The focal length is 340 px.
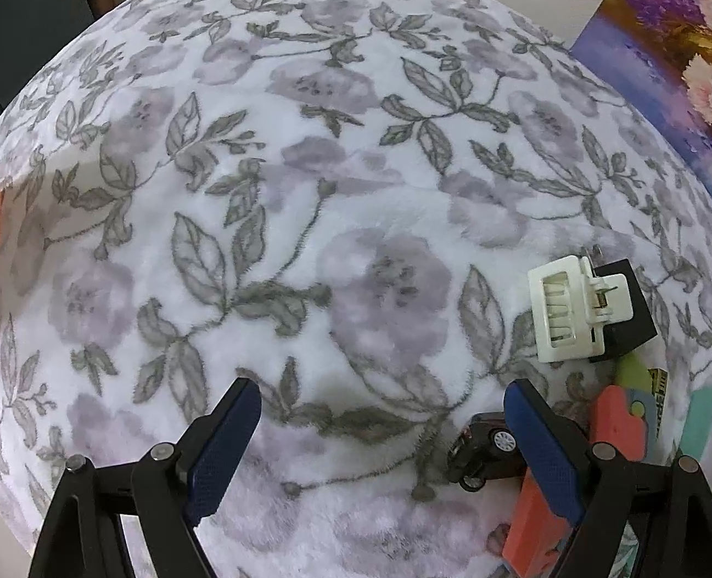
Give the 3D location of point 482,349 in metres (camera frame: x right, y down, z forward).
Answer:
(0.063, 0.030, 0.157)

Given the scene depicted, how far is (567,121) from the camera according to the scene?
21.2cm

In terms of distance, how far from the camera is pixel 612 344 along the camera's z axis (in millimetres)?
139

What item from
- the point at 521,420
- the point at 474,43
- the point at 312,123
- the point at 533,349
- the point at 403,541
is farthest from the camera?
the point at 474,43

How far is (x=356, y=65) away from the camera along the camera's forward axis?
20.3 centimetres

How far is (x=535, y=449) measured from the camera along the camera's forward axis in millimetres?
82

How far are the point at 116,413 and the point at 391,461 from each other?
0.463ft

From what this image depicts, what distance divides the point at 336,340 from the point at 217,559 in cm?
13.3

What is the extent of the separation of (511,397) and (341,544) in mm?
107

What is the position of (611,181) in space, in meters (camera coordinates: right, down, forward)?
(0.199, -0.086, 0.199)

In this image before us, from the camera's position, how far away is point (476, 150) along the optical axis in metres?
0.191

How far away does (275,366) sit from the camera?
0.148 meters

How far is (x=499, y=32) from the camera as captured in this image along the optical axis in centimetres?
24.0

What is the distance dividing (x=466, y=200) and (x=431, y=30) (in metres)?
0.190

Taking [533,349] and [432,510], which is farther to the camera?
[533,349]

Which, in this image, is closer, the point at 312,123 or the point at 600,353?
the point at 600,353

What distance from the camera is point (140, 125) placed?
0.178 metres
